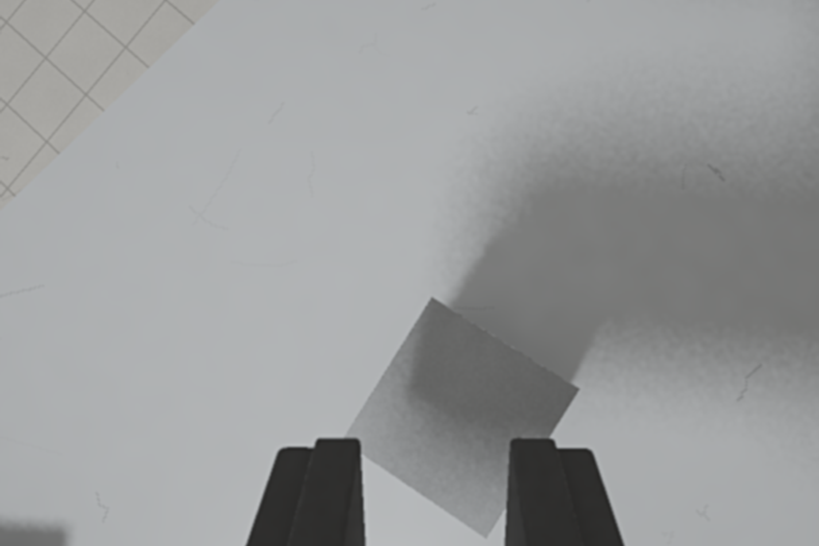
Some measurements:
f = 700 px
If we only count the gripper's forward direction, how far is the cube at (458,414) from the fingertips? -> I'd say 1.6 inches.
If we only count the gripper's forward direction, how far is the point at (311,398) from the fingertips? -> I'd say 3.2 inches.
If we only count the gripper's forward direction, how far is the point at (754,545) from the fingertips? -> I'd say 1.9 inches.
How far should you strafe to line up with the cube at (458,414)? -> 0.2 inches to the right, approximately.
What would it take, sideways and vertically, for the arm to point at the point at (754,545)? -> Shift 3.4 inches to the right and 2.2 inches down.
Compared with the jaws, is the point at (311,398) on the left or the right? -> Going by the photo, left.
